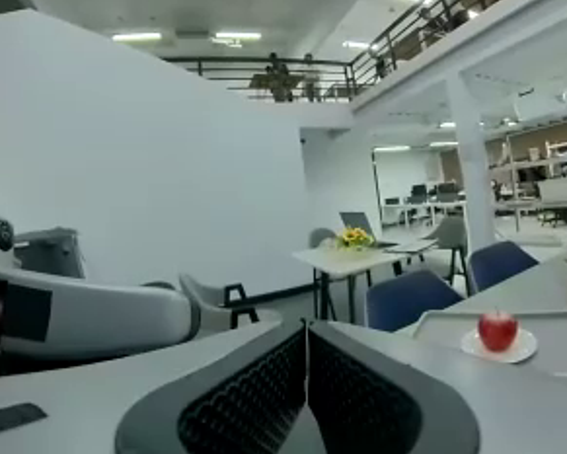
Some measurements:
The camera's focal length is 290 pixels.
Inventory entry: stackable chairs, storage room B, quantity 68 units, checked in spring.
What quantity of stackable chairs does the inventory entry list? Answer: 68 units
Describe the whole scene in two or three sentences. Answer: This is a bright indoor workspace with white walls, tables, chairs and a railed upper level. A dark gripper reaches over a pale tabletop in the foreground, with a piece of red fruit on a plate to the right. Farther back, a laptop and some yellow flowers sit on another table, with more desks beyond.
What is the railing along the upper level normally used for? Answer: It keeps people from falling off the edge of the upper level.
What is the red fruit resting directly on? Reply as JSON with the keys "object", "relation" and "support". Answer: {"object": "apple", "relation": "on", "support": "white plate"}
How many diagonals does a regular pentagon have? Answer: A regular pentagon has five diagonals.
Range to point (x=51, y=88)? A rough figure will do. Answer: 7 feet
